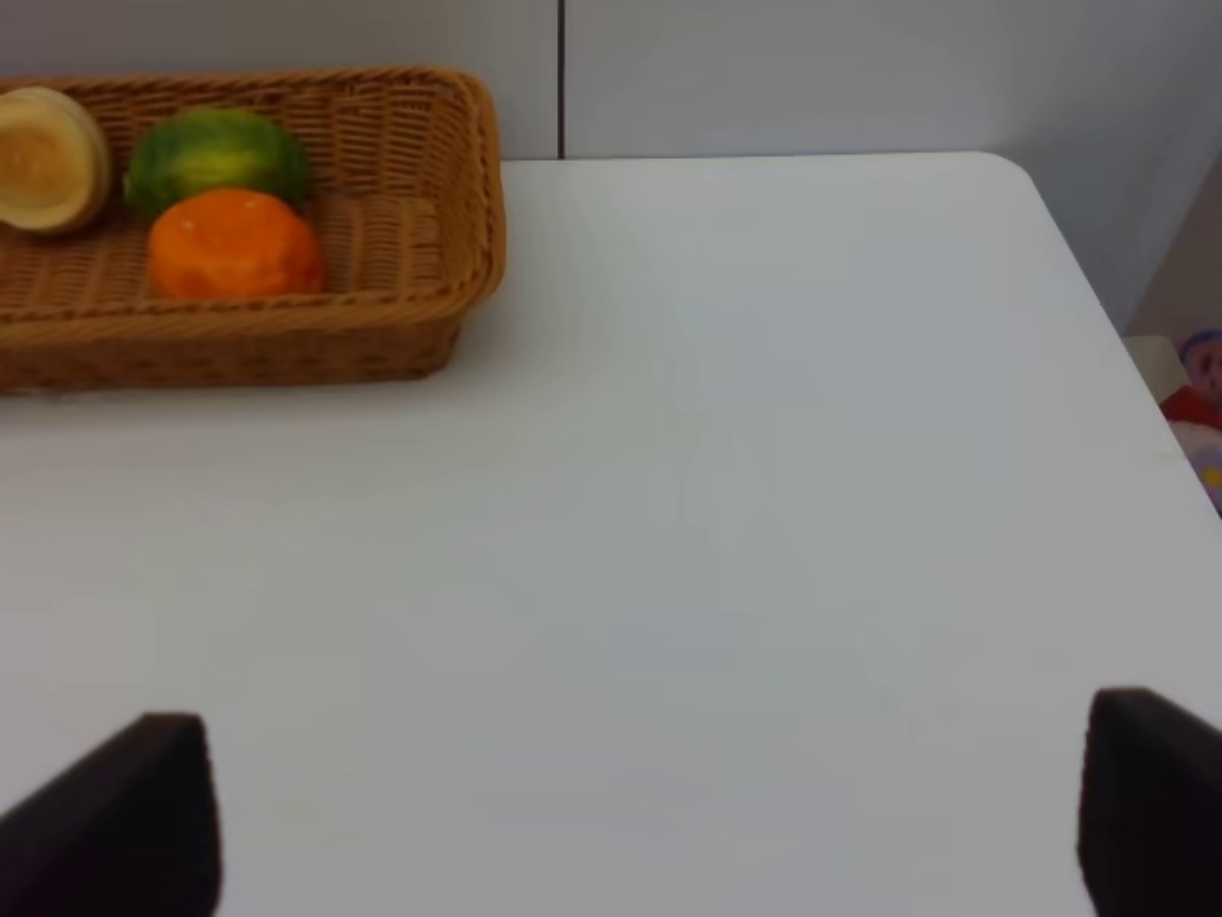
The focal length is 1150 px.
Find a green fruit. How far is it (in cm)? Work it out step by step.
Position in the image: (205, 148)
Edges: (128, 168), (305, 152)
Size in pixels = √((305 - 128)² + (168 - 152)²) = 178 px
Physical size ≈ 8.2 cm
Distance = focal length · physical size / size in pixels = 1150 · 8.2 / 178 = 53.0 cm
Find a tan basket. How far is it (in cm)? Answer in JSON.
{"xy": [405, 211], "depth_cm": 61.9}
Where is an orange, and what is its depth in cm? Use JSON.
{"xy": [226, 239], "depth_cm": 50.3}
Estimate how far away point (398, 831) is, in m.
0.39
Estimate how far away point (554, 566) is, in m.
0.47
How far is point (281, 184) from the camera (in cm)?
56.1
